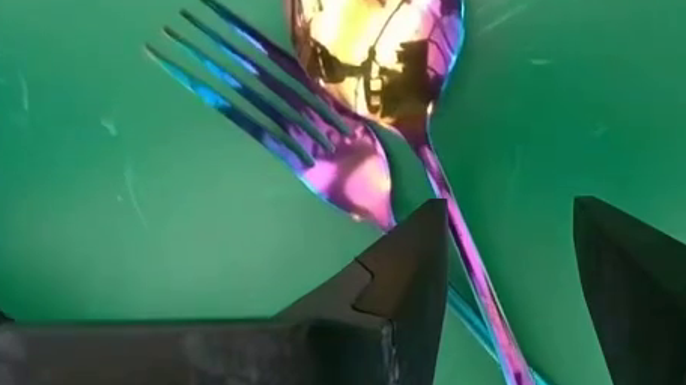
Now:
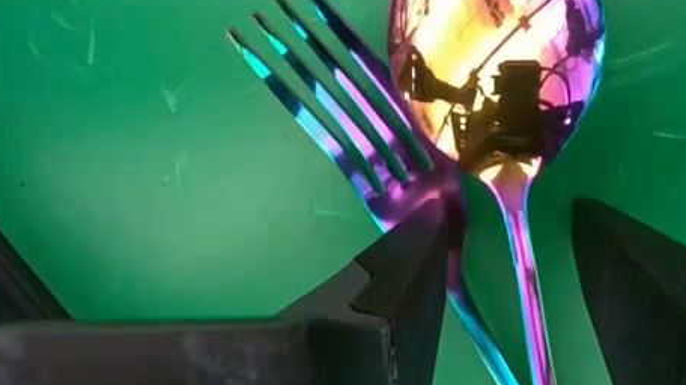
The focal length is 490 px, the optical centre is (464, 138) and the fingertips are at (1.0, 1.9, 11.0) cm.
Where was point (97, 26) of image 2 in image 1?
[25, 73]
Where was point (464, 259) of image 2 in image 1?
[392, 200]
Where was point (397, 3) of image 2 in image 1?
[295, 7]
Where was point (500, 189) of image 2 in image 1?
[402, 130]
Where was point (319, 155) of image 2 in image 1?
[255, 146]
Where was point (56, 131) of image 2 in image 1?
[6, 180]
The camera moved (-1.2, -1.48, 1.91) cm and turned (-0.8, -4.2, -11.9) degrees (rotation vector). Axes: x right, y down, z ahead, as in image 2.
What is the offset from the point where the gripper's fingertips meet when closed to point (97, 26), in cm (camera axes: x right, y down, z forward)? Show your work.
In image 1: (25, 73)
Lens distortion: small
Corrected for the turn = (25, 73) rotated by (0.8, 4.2, 11.9) degrees = (106, -11)
Shift in y = -11 − 26 = -37 px
Pixels from centre = -11 − 138 = -149 px
Depth = (focal length × move down − pixels from centre × move ahead) ÷ shift = (490 × (-1.48) − (-149) × 1.91) ÷ (-37) = (-725.2 − (-284.59)) ÷ (-37) = -440.61 ÷ (-37) = 11.9 cm
Right of the camera ≈ -9.1 cm
Down from the camera ≈ -2.8 cm
Offset = (right, down, depth) − fingertips = (-9.1, -2.8, 11.9) − (1.0, 1.9, 11.0) = (-10.1, -4.7, 0.9) cm
Would the fingertips close on that exact spot? no
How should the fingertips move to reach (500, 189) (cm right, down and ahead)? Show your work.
In image 1: (402, 130)
Lens distortion: small
Corrected for the turn = (402, 130) rotated by (0.8, 4.2, 11.9) degrees = (442, 114)
Shift in y = 114 − 189 = -75 px
Pixels from centre = 114 − 138 = -24 px
Depth = (focal length × move down − pixels from centre × move ahead) ÷ shift = (490 × (-1.48) − (-24) × 1.91) ÷ (-75) = (-725.2 − (-45.84)) ÷ (-75) = -679.36 ÷ (-75) = 9.1 cm
Right of the camera = (x − centre x) × depth ÷ focal length = (500 − 464) × 9.1 ÷ 490 = 0.7 cm
Down from the camera = (y − centre y) × depth ÷ focal length = (189 − 138) × 9.1 ÷ 490 = 0.9 cm
Offset = (right, down, depth) − fingertips = (0.7, 0.9, 9.1) − (1.0, 1.9, 11.0) = (-0.3, -1.0, -1.9) cm
Would the fingertips close on that exact spot? maybe
